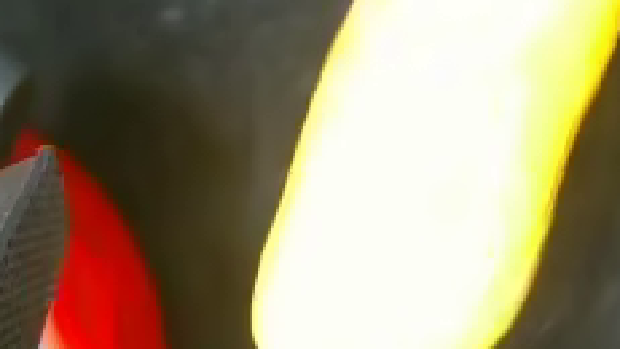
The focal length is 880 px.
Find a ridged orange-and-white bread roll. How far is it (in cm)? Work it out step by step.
Location: (468, 60)
Edge pixels: (313, 103), (556, 189)
Span in pixels = √((556 - 313)² + (189 - 103)²) = 258 px
Actual span ≈ 5.3 cm
Distance from the camera = focal length × actual span / span in pixels = 880 × 5.3 / 258 = 18.1 cm
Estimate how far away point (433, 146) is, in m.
0.173
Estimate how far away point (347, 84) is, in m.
0.177
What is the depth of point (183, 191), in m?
0.227
